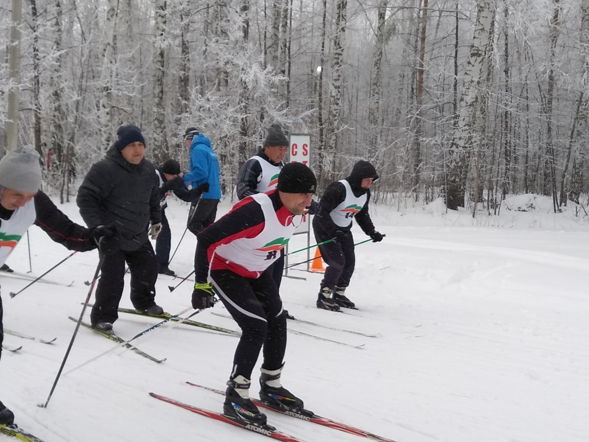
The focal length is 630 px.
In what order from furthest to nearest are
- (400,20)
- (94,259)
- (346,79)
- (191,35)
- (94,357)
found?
1. (346,79)
2. (400,20)
3. (191,35)
4. (94,259)
5. (94,357)

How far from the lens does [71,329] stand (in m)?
6.11

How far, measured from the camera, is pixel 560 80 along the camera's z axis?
2031 cm

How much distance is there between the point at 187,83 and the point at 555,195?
10761 millimetres

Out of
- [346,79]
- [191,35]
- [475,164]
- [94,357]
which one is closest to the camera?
[94,357]

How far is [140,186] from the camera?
20.2ft

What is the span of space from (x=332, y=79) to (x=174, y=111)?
215 inches

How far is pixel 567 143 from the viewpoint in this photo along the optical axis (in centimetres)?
2343

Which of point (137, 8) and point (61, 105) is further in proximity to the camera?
point (137, 8)

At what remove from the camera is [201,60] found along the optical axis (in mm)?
18532

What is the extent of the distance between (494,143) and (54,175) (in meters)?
13.4

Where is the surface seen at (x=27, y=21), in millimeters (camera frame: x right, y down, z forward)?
(-7205, -5352, 17430)

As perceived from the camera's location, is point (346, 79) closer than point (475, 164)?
No

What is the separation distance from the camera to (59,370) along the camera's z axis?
429 cm

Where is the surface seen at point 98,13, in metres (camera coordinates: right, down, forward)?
(-5.97, -6.24, 19.71)

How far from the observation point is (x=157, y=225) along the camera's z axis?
663 centimetres

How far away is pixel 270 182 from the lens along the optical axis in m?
6.97

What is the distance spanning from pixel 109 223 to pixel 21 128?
1672 centimetres

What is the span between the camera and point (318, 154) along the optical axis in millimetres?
17841

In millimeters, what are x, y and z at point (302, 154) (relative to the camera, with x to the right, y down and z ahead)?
(122, -1054, 10349)

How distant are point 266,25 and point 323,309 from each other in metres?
15.2

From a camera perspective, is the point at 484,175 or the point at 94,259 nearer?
the point at 94,259

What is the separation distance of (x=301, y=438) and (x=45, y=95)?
51.8 feet
